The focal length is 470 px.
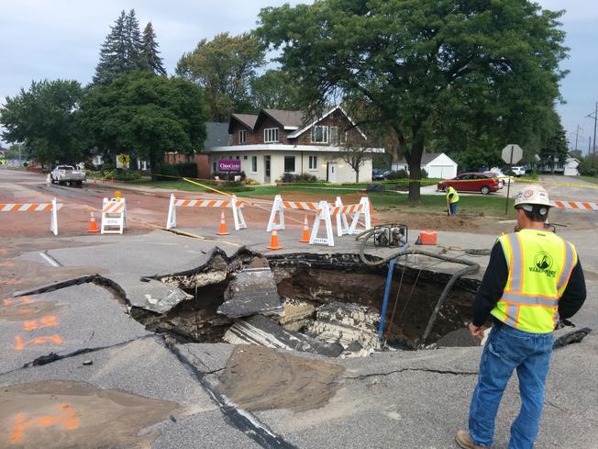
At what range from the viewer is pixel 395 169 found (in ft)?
223

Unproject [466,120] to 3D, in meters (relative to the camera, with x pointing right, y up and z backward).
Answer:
(8.21, 5.08, -22.84)

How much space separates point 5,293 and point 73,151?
58257 mm

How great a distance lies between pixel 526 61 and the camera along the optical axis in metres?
20.4

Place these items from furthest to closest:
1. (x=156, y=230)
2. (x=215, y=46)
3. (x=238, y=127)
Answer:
(x=215, y=46) > (x=238, y=127) > (x=156, y=230)

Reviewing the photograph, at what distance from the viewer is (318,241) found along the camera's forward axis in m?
11.8

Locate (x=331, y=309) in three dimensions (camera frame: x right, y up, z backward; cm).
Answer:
(60, -158, -862)

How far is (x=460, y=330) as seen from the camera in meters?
6.83

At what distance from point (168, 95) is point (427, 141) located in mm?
27554

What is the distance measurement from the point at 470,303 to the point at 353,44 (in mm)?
16872

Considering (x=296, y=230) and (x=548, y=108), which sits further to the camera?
(x=548, y=108)

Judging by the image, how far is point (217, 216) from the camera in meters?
18.8

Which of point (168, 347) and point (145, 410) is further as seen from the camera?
point (168, 347)

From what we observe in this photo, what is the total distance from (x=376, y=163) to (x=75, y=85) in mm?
36833

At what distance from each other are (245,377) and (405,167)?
6530 centimetres

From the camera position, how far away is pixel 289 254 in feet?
33.9

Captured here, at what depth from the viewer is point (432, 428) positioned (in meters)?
3.56

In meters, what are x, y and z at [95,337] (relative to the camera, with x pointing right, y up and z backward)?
(-2.29, -1.27, -5.25)

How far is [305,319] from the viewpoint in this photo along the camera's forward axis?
840 centimetres

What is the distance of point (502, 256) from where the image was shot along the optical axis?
3.04 meters

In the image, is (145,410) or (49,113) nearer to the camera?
(145,410)

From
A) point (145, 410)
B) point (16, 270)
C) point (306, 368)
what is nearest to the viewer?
point (145, 410)

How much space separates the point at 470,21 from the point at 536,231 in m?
20.6
